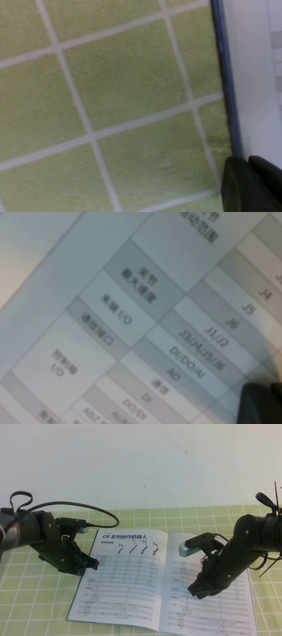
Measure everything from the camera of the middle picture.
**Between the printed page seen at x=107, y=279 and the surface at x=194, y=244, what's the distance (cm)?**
2.7

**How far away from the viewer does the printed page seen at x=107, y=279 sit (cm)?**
11.2

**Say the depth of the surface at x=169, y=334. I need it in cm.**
11.5

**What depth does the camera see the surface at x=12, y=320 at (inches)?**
4.7

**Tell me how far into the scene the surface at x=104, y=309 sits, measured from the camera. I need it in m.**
0.115

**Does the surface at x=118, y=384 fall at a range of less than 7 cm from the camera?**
no

